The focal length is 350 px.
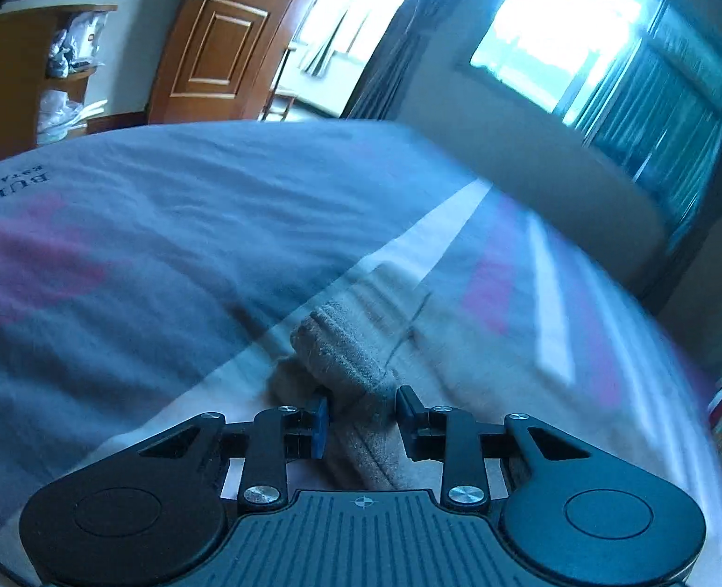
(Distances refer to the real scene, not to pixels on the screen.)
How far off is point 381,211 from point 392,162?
0.278 m

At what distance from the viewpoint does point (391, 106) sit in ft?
5.478

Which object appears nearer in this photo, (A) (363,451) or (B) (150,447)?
(B) (150,447)

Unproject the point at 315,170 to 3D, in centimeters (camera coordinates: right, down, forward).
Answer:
(-5.9, -16.0, 43.5)

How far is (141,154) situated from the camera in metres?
0.277

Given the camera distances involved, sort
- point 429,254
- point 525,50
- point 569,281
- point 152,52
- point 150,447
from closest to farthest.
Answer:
point 150,447, point 429,254, point 569,281, point 152,52, point 525,50

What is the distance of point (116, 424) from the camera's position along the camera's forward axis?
12.2 cm

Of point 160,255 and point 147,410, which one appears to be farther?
point 160,255

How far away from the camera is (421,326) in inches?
8.84

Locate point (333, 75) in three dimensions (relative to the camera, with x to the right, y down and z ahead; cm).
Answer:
(-27.7, -218.0, 301.1)

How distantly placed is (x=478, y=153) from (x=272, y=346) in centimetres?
179.7

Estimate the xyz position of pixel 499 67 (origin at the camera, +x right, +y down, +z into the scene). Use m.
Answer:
(0.807, -1.347, 1.634)

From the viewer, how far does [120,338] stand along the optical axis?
0.151 metres

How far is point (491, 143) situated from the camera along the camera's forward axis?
1641mm

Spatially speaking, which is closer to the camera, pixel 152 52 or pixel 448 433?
pixel 448 433

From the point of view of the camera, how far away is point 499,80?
1.519m

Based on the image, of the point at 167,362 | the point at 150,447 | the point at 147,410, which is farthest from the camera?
the point at 167,362

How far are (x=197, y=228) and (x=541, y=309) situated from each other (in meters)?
0.423

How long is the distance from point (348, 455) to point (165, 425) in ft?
0.287

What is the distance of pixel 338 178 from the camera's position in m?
0.450

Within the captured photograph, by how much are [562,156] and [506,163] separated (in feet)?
1.055

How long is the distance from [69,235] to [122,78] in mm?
1832

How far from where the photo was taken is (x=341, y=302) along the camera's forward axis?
19.7 centimetres
